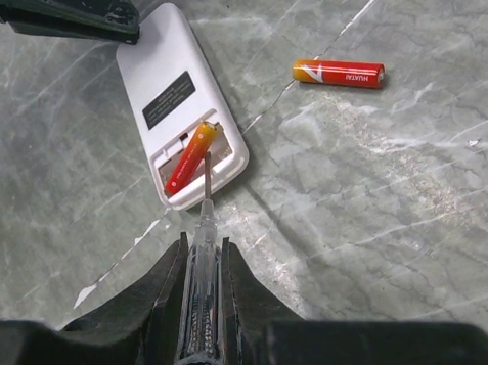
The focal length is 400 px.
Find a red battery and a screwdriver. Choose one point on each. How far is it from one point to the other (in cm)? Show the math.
Red battery: pixel (359, 75), depth ≈ 17.9 cm
Screwdriver: pixel (197, 362), depth ≈ 9.7 cm
Gap in the image plane ≈ 11.7 cm
Depth gap = 17.9 − 9.7 = 8.2 cm
Straight-line distance = √(gap in the image plane² + depth gap²) = √(11.7² + 8.2²) = 14.3 cm
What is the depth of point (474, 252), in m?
0.149
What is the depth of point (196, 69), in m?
0.223
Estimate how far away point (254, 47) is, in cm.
22.7
